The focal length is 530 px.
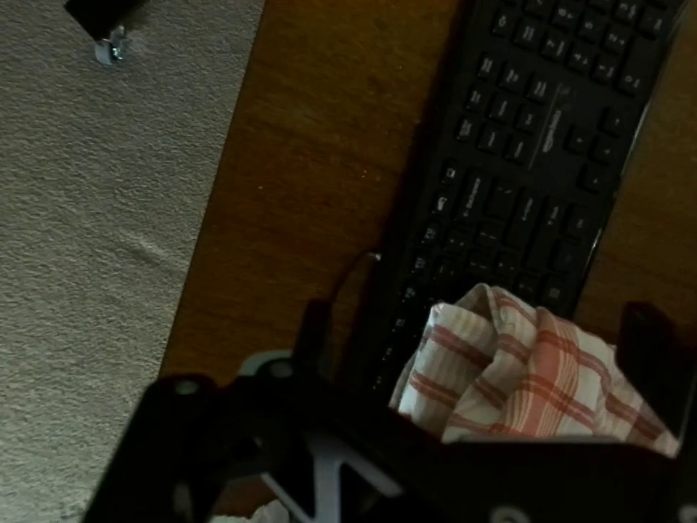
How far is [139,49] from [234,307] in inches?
32.32

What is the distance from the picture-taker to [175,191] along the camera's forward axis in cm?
102.6

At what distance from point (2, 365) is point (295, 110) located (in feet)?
3.283

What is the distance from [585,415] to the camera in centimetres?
28.6

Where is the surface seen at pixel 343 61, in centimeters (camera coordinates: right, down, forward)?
(-0.3, -11.9, 31.8)

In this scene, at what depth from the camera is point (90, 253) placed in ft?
3.372

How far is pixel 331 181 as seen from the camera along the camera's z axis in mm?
328

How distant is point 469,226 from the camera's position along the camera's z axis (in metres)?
0.323

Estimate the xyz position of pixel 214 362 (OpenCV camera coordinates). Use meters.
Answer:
(-0.083, 0.063, 0.335)

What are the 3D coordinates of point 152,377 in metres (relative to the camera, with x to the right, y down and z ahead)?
(-0.391, 0.232, 1.082)

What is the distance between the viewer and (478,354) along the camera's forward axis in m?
0.301

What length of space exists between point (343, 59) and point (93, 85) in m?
0.822

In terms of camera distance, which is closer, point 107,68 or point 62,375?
point 107,68

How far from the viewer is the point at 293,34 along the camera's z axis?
313mm

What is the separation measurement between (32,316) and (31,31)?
0.511 meters

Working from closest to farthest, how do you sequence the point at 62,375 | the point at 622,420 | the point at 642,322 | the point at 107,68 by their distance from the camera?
the point at 642,322, the point at 622,420, the point at 107,68, the point at 62,375

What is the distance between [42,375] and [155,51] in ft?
2.131

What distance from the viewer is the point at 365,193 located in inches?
13.05

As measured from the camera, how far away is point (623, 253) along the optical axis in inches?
14.10

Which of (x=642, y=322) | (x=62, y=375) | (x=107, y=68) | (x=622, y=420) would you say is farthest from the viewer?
(x=62, y=375)

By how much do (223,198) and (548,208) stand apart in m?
0.200

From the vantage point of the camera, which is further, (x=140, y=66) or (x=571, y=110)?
(x=140, y=66)

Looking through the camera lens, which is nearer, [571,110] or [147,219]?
[571,110]
